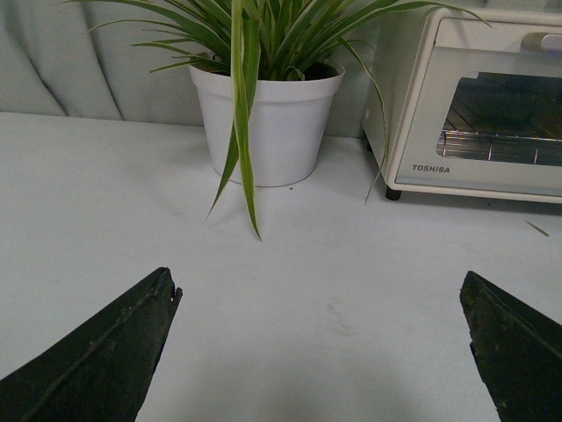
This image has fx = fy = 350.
point-to-point distance the point at (495, 61)–the point at (265, 25) (centimeters):
21.9
Euclidean distance the point at (263, 98) to the point at (417, 202) (centimeters):
22.1
closer: the point at (495, 61) or the point at (265, 25):
point at (495, 61)
